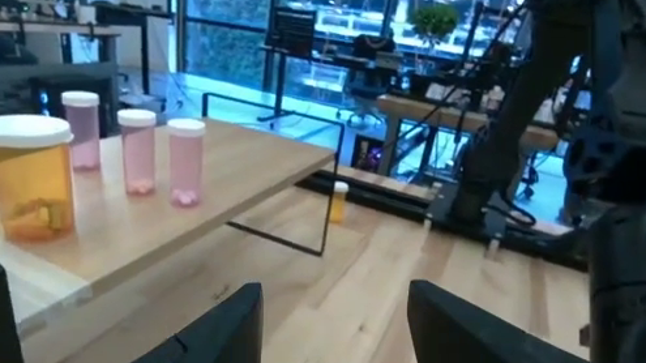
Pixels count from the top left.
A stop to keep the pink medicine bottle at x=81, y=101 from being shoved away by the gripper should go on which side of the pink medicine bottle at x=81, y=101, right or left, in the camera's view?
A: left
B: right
A: left
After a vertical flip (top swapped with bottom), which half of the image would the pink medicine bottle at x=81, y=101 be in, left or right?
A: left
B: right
A: left
